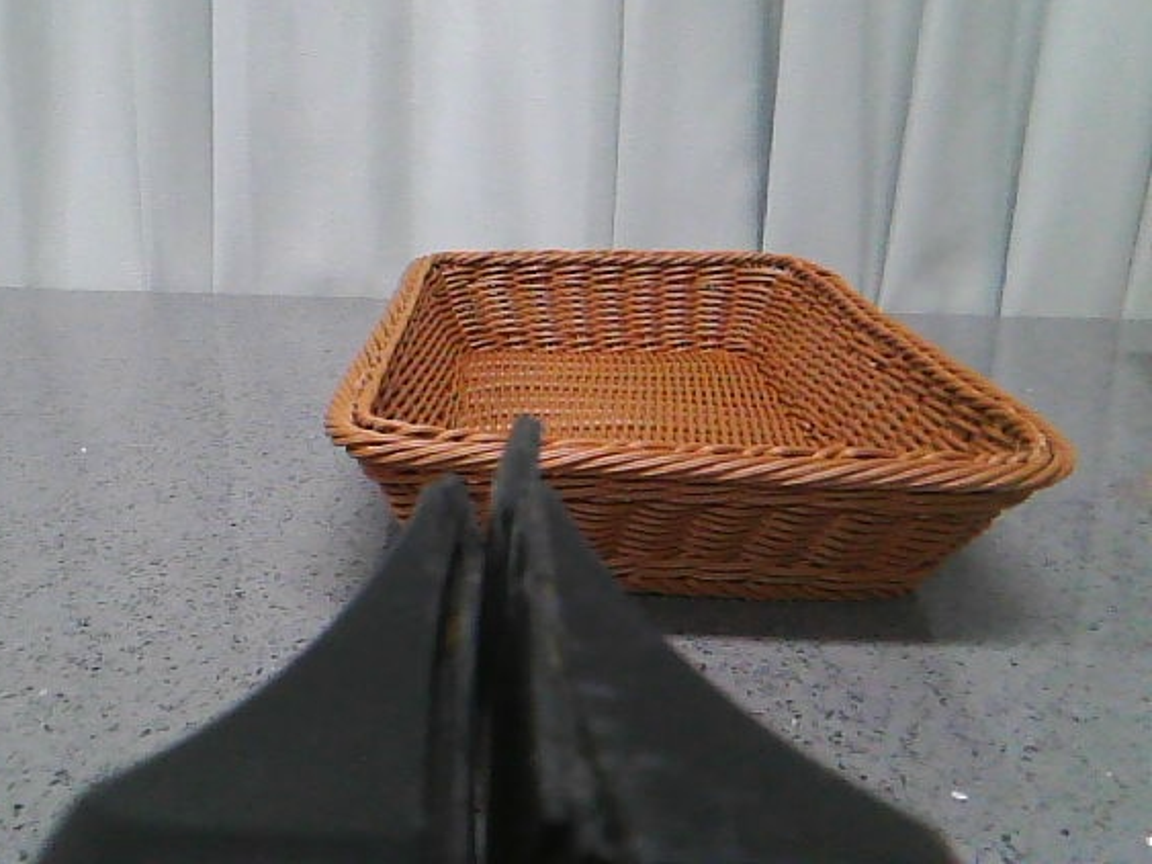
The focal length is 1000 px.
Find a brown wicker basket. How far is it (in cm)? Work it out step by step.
Position in the image: (702, 463)
Endpoints: (331, 405), (1064, 439)
Size in the image = √((1064 − 331)² + (439 − 405)²) = 734 px
Real size ≈ 24.0 cm
Distance = focal length × real size / size in the image = 1000 × 24.0 / 734 = 32.7 cm
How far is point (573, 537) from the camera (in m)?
0.101
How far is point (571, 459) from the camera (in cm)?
30.1
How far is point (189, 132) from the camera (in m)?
0.773
